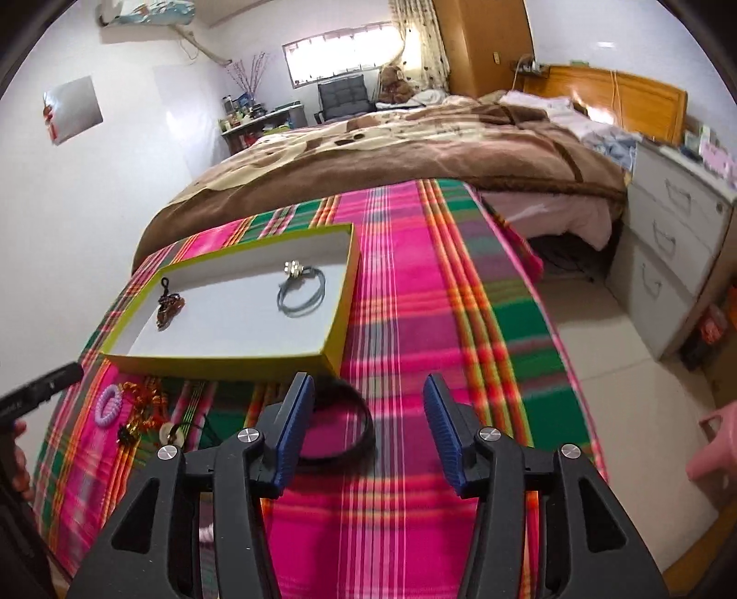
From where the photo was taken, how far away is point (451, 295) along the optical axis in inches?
8.30

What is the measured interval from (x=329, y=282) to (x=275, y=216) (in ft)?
0.71

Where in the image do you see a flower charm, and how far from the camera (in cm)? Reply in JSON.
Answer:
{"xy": [301, 292], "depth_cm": 24.7}

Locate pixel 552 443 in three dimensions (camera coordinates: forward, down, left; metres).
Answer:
(0.116, 0.073, -0.100)

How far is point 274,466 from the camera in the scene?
0.223 feet

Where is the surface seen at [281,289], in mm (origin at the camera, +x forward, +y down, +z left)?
(251, -18, 77)

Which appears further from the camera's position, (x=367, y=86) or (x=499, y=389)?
(x=367, y=86)

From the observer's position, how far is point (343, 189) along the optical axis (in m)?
0.67

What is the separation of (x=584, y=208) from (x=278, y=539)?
0.92m

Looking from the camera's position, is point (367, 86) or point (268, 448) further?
point (367, 86)

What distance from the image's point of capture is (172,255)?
413 millimetres

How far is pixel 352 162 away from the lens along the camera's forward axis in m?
0.74

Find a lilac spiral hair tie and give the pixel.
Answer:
(108, 405)

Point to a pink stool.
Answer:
(714, 442)

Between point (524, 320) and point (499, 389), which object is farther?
point (524, 320)

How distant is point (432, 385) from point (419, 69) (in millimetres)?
2961

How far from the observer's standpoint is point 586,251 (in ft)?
2.86

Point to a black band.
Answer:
[343,424]

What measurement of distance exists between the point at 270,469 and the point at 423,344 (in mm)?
135

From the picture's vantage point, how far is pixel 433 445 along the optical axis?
13.6 cm

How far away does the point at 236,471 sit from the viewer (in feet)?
0.19

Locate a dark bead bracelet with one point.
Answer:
(170, 308)
